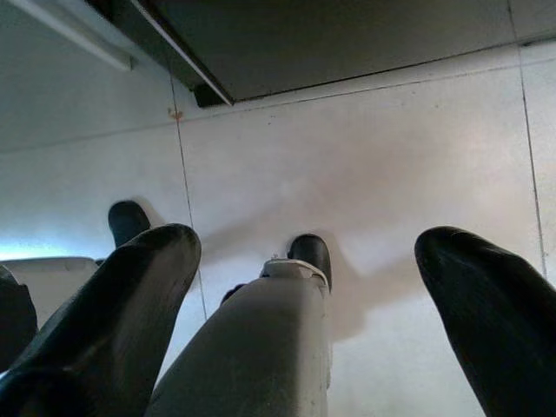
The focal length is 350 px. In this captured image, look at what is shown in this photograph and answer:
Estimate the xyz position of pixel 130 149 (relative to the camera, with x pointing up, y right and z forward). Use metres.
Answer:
(0.093, -0.253, 0.598)

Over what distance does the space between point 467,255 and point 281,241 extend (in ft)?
1.664

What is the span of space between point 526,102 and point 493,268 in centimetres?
58.4

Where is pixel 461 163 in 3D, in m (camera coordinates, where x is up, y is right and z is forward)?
(0.063, 0.283, 0.541)

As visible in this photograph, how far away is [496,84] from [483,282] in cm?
57.2

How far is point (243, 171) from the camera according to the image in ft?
1.899

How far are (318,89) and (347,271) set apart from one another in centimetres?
29.6

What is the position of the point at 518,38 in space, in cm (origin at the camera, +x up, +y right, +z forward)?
(23.5, 33.9, 49.6)

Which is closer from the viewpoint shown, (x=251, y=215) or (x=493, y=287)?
(x=493, y=287)

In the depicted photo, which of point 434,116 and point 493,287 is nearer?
point 493,287

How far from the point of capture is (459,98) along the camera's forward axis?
0.533 m

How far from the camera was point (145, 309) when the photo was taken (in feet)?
0.227

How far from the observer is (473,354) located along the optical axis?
0.253 ft

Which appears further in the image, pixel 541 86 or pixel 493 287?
pixel 541 86

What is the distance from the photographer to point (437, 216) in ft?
1.808

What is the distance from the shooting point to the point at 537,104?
1.721 feet

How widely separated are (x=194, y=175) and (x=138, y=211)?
0.384ft

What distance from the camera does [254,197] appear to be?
0.581 meters

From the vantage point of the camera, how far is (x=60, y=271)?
13.31 inches

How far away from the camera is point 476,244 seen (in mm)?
82

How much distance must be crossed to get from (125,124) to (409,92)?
18.38 inches
